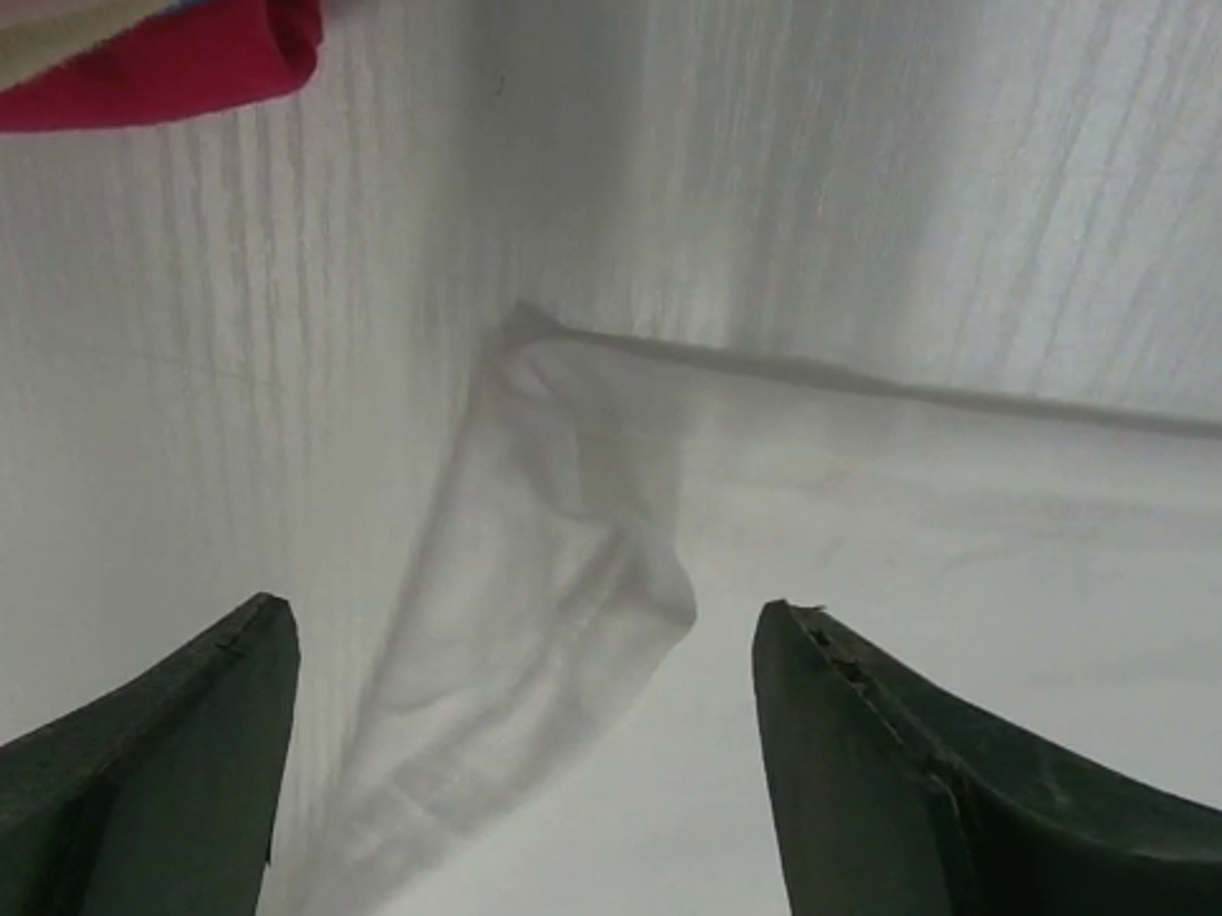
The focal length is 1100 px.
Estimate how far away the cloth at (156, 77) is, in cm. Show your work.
True size ≈ 4.0 cm
Edge pixels: (9, 130), (323, 18)
Size in the image = √((323 - 9)² + (130 - 18)²) = 333 px
Distance from the camera = focal length · true size / size in the image = 1100 · 4.0 / 333 = 13.2 cm
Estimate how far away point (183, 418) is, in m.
0.181
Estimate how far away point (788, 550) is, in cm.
19.1
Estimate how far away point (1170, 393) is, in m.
0.167
